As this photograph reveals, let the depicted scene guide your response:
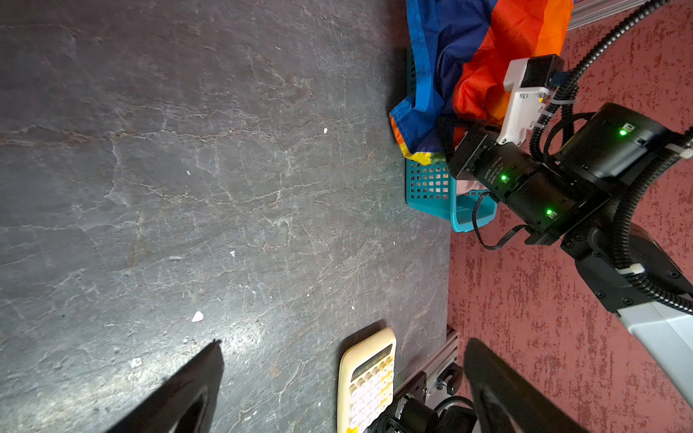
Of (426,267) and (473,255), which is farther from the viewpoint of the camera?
(473,255)

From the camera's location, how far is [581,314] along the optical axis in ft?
1.733

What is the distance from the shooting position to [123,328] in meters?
0.186

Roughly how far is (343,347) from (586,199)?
0.336 meters

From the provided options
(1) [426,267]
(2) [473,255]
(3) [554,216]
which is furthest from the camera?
(2) [473,255]

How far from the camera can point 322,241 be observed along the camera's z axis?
326 millimetres

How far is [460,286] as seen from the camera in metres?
0.704

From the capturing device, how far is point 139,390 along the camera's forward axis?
194mm

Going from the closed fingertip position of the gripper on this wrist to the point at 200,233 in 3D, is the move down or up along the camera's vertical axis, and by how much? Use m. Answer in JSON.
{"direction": "up", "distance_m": 0.035}

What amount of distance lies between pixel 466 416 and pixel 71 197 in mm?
546

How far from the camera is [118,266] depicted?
0.182 m

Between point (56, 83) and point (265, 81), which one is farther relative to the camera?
point (265, 81)

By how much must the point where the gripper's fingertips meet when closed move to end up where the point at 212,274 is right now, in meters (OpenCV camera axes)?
(-0.123, 0.001, 0.135)

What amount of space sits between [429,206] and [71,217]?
0.428 m

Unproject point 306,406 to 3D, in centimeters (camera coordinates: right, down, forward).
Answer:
(-4.9, 23.5, 31.8)

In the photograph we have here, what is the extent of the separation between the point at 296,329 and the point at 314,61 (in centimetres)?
31.2

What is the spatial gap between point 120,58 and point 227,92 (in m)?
0.076

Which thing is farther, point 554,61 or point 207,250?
point 554,61

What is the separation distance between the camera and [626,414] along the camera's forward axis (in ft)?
1.592

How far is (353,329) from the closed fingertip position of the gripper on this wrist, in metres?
0.308

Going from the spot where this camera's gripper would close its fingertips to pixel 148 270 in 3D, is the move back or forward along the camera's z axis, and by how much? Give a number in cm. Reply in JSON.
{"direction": "forward", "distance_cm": 10.1}

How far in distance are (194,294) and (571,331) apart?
738mm

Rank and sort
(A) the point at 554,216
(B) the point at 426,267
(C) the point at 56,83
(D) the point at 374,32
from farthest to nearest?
(B) the point at 426,267 → (D) the point at 374,32 → (A) the point at 554,216 → (C) the point at 56,83

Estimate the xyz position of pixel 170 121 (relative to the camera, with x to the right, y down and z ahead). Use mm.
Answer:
(-144, -72, 201)

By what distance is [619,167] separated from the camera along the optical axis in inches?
8.67

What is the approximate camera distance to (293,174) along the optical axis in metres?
0.289

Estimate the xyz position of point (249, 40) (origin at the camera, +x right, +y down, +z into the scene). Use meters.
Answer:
(-0.095, -0.164, 0.245)
